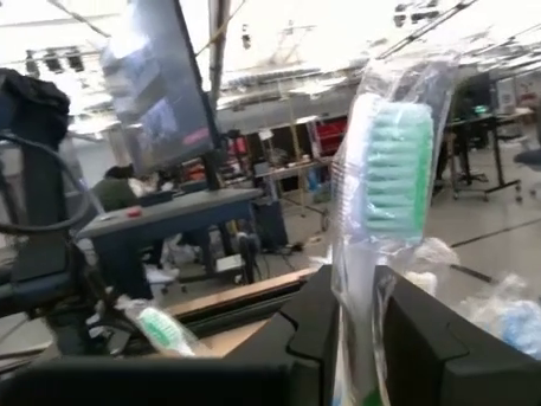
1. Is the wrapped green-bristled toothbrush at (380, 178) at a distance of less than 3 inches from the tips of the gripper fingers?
Yes.
